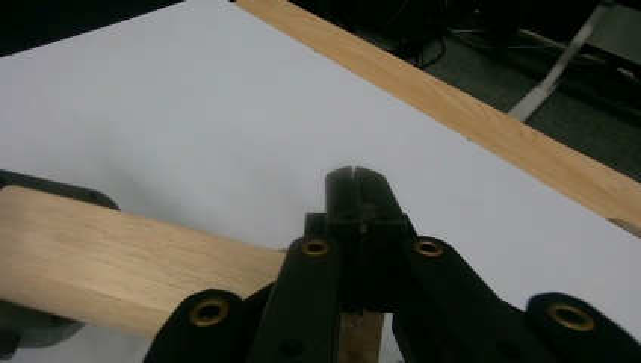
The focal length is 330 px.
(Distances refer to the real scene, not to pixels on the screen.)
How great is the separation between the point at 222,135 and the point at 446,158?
0.200 m

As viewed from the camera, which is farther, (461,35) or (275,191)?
(461,35)

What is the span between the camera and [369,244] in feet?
0.255

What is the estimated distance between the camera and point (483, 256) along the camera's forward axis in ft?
0.771

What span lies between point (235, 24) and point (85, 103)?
0.199m

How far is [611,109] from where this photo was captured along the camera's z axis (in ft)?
4.756

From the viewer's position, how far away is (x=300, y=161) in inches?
10.99

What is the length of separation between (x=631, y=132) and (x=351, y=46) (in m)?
1.560

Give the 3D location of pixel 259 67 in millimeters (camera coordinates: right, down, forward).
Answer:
(-67, -125, 360)

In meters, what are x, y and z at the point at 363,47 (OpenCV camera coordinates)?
(0.058, -0.179, 0.440)

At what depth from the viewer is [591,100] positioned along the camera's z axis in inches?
58.31

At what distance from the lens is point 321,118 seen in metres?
0.315

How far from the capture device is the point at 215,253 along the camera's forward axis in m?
0.092

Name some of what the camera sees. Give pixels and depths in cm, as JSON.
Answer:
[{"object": "block", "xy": [114, 256], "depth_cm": 8.8}]

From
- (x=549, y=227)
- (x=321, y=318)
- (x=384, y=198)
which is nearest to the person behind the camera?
(x=321, y=318)

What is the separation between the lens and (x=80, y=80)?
32.3 centimetres

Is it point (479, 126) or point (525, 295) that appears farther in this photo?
point (479, 126)

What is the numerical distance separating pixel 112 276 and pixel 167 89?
279mm
